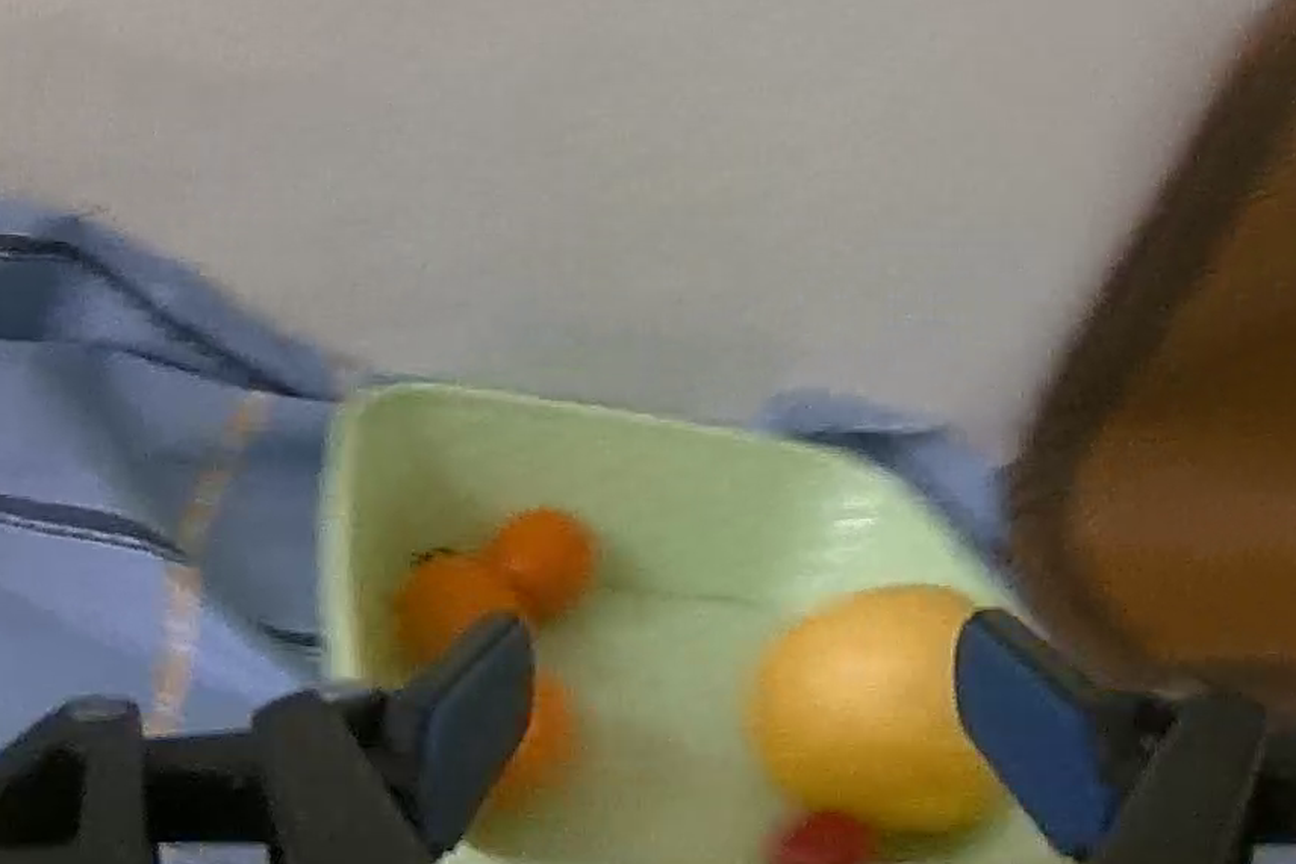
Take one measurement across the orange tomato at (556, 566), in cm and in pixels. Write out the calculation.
True span ≈ 2.7 cm
Opposite edges: (514, 516), (580, 595)
Span in pixels = √((580 − 514)² + (595 − 516)²) = 103 px
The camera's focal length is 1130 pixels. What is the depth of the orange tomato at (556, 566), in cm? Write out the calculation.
Depth = focal length × true span / span in pixels = 1130 × 2.7 / 103 = 29.6 cm
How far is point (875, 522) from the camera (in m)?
0.333
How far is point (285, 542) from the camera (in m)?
0.279
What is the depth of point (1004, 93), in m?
0.373
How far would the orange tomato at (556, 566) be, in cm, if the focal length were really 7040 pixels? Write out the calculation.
Depth = focal length × true span / span in pixels = 7040 × 2.7 / 103 = 184.5 cm
